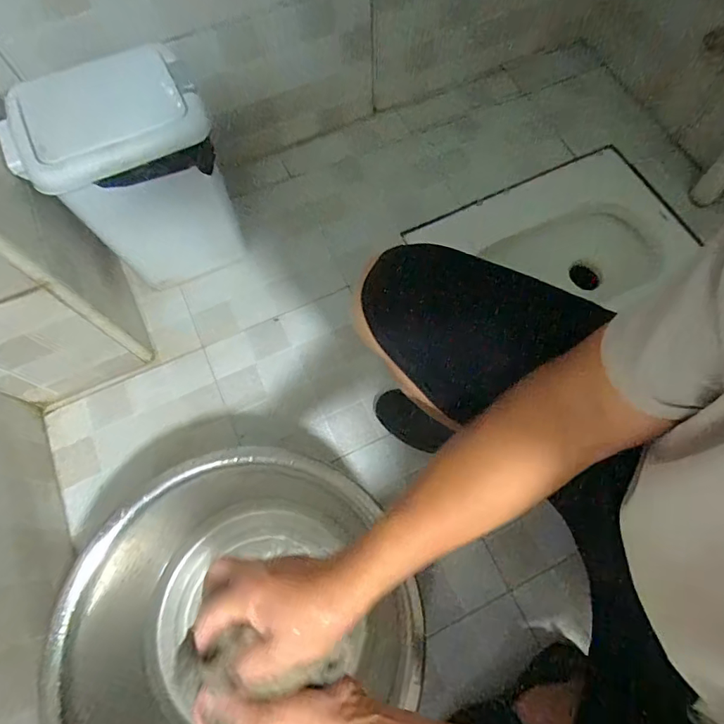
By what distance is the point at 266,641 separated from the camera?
383mm

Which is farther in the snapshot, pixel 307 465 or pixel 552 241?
pixel 552 241

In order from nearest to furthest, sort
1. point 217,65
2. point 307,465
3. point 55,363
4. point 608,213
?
point 307,465
point 55,363
point 217,65
point 608,213

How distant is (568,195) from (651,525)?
0.865 m

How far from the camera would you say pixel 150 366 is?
89.8 cm

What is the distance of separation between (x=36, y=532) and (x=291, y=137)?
34.86 inches

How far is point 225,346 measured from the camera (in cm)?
92.3

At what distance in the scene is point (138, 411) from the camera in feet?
2.862

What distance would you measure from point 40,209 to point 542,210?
955 mm

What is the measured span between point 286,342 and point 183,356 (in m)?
0.193

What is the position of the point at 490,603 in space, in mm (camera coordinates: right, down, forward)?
(198, 372, 739)

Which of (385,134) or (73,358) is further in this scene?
(385,134)

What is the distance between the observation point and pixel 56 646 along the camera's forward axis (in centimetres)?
61.2

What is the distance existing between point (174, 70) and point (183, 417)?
0.565m

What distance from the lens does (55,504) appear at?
0.797 m

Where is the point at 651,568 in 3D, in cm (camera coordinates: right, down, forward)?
(20.2, 14.4, 32.9)

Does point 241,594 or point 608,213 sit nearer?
point 241,594

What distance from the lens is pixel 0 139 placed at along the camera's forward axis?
66.6 cm

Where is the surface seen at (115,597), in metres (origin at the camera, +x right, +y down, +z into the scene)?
(-0.336, 0.320, 0.668)

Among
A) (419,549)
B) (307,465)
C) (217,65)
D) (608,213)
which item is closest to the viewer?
(419,549)

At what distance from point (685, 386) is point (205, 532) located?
699 mm

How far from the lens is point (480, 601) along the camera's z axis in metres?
0.740

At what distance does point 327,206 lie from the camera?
3.376 ft
